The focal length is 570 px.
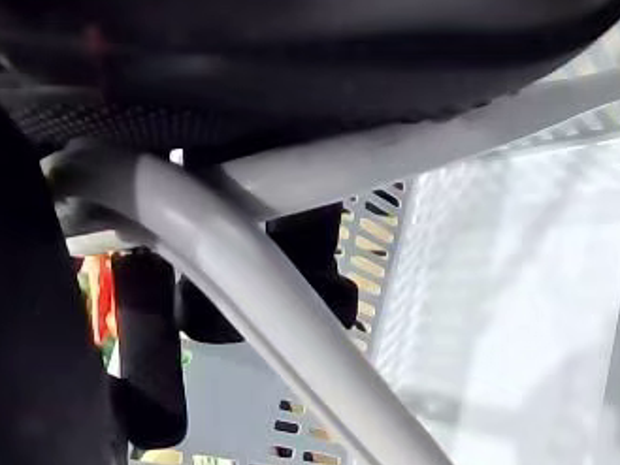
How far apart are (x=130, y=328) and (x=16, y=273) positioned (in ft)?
0.200

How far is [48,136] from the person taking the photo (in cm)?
7.1

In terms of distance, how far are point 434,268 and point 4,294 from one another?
35.7 cm

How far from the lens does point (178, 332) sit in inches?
4.80

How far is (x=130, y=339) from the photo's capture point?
0.381 feet

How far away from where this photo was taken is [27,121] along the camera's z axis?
6.7 cm

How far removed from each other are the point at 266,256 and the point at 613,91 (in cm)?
9.2

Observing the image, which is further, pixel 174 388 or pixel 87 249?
pixel 174 388

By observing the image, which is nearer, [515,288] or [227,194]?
[227,194]

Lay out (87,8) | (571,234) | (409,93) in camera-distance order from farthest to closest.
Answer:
(571,234) → (409,93) → (87,8)

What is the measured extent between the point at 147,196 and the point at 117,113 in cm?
1.3

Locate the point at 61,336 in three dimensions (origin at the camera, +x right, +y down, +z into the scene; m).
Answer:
(-0.031, 0.013, 0.067)

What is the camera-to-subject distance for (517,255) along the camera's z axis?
0.364 meters

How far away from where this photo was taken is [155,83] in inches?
2.35

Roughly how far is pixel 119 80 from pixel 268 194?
30 mm

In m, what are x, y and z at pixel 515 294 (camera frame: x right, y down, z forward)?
(0.119, 0.037, 0.358)

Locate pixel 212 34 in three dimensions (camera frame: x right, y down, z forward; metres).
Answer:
(-0.009, -0.019, 0.054)

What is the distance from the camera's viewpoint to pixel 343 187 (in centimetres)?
8.7

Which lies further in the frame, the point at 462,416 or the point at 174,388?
the point at 462,416

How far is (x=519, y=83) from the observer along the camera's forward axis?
3.02 inches

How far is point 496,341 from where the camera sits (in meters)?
0.357

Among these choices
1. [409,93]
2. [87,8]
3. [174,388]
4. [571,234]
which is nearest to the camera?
[87,8]
